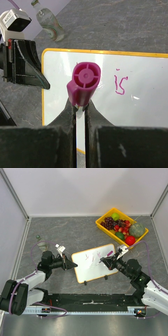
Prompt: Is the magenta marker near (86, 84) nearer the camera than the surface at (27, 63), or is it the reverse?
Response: The magenta marker near (86, 84)

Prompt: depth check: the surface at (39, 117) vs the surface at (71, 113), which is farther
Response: The surface at (39, 117)

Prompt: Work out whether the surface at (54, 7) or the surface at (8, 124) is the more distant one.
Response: The surface at (54, 7)

